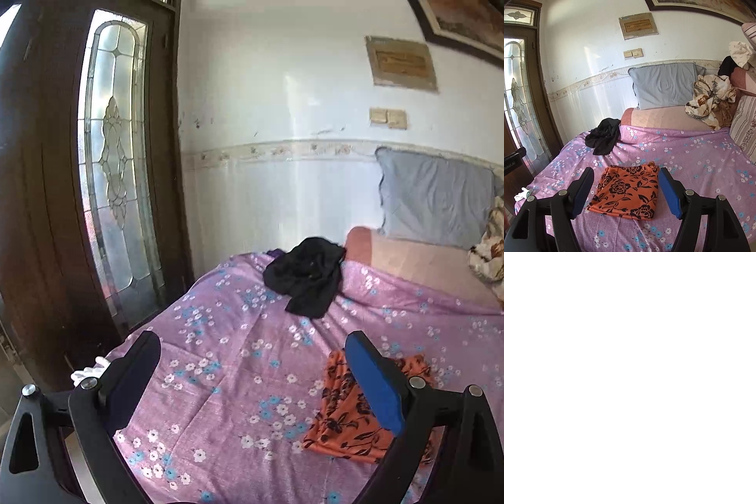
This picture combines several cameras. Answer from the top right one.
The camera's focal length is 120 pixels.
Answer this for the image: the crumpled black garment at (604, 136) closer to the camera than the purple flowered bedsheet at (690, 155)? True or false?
False.

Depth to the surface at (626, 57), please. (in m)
Approximately 0.966 m.

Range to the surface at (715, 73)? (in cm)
Approximately 84.2 cm.

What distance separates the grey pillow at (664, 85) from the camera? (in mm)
Approximately 882 mm.

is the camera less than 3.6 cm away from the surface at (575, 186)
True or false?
False.

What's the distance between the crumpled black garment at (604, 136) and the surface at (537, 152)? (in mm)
Approximately 801 mm.

